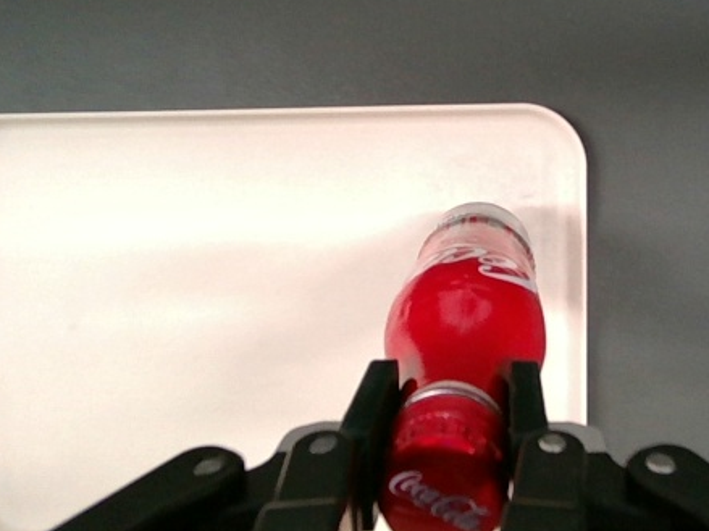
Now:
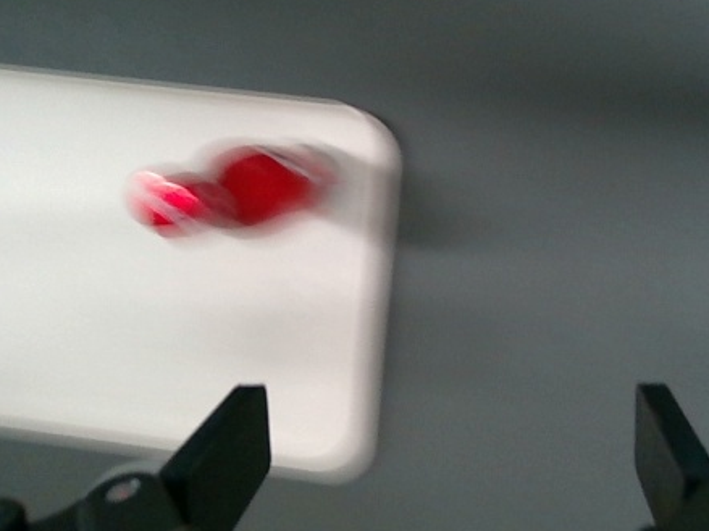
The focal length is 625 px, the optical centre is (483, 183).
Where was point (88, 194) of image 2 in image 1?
[220, 256]
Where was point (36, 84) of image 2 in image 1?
[140, 125]
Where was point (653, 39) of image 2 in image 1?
out of view
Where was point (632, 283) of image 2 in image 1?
out of view
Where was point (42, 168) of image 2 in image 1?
[160, 230]
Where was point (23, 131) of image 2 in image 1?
[130, 186]
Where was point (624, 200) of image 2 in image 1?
out of view
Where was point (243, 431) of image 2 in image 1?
on the gripper
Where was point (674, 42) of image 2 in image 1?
out of view
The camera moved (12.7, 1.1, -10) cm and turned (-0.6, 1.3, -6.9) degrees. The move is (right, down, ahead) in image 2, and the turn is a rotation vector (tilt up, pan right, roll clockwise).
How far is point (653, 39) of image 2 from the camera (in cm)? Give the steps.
Same point in image 1: out of view, so can't triangulate
Depth ≈ 42.8 cm
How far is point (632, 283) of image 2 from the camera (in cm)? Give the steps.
Same point in image 1: out of view, so can't triangulate
Depth ≈ 43.9 cm
